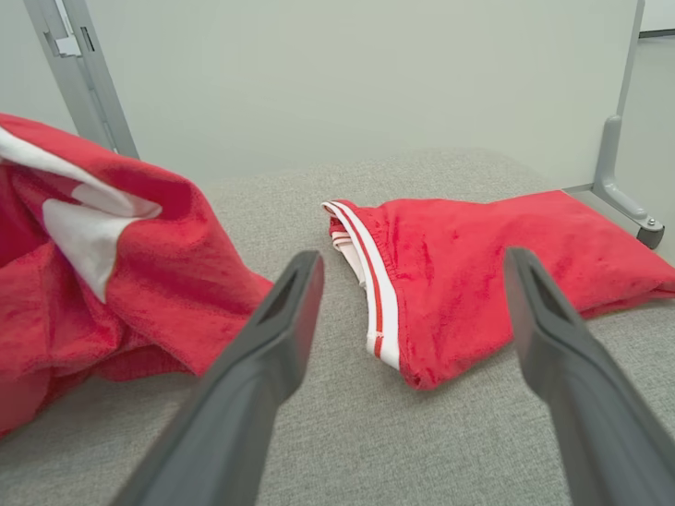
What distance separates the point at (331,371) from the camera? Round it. About 26 centimetres.
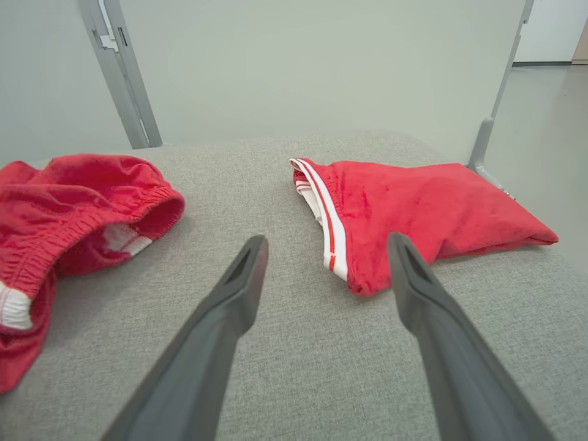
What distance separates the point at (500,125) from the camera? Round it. About 153 centimetres.
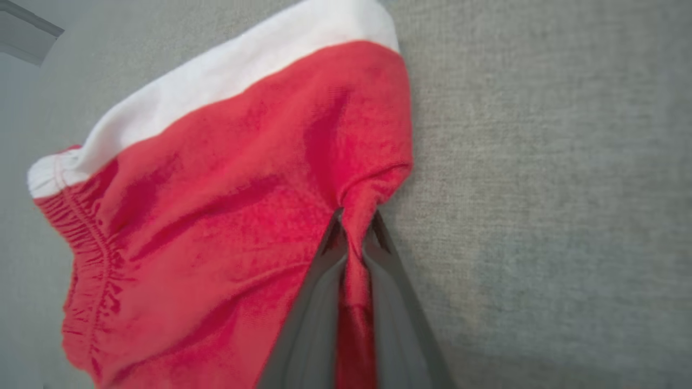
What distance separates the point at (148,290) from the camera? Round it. About 13 centimetres.
